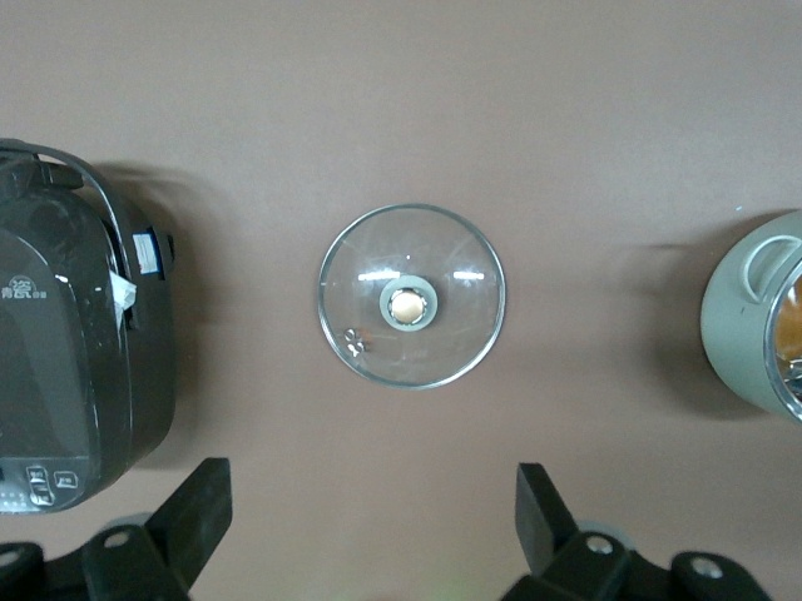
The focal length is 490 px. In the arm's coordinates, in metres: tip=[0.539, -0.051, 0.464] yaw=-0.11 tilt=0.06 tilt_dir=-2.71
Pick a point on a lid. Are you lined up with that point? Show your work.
Lid: at (412, 297)
Spot straight below the gripper: (415, 317)
Offset right in the picture ≈ -0.003 m
Offset up in the picture ≈ 0.024 m
Picture right, in the arm's axes = (cos(yaw), sin(yaw)) = (cos(-0.11), sin(-0.11)) = (0.994, -0.110)
Picture up, in the arm's axes = (-sin(yaw), cos(yaw)) = (0.110, 0.994)
Move = offset right × picture right + offset up × picture up = -0.003 × (0.994, -0.110) + 0.024 × (0.110, 0.994) = (0.000, 0.024) m
Goal = tip + move = (0.539, -0.051) + (0.000, 0.024) = (0.539, -0.027) m
Length of the move = √(0.000² + 0.024²) = 0.024 m
Lined up (within 0.02 m)? 0.024 ≥ 0.02, so no
